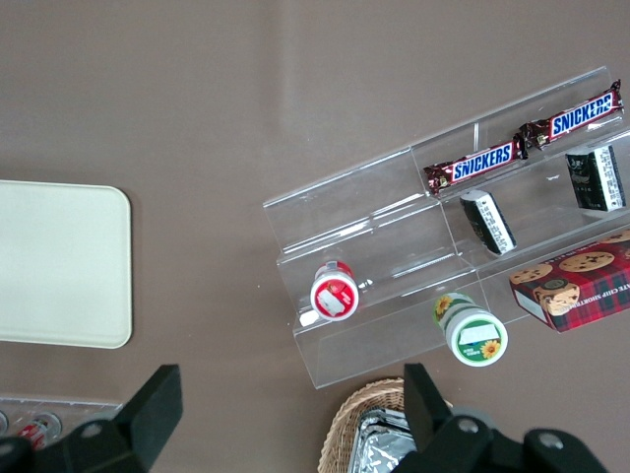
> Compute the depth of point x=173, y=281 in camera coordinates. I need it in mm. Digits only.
604
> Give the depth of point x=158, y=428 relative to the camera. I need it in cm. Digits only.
12.5
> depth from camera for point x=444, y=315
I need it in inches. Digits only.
15.2
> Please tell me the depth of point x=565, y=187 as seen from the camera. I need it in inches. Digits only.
22.0
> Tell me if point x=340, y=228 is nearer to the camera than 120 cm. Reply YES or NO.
YES
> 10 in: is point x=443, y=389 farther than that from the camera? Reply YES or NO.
YES
